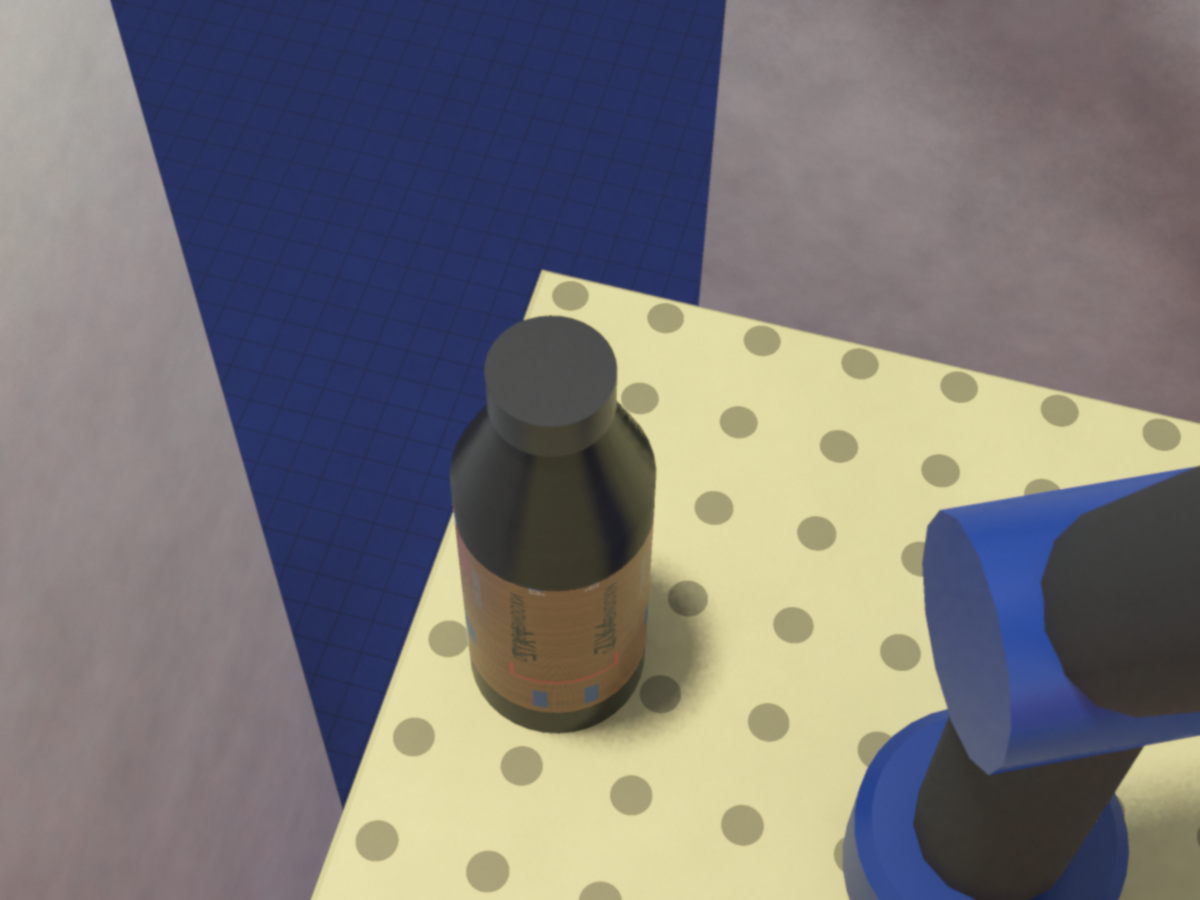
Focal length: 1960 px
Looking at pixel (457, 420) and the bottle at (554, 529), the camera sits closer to the bottle at (554, 529).
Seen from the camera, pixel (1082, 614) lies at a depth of 350 mm.
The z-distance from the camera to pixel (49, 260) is 603 mm.
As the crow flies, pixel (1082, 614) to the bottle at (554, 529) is 147 mm.
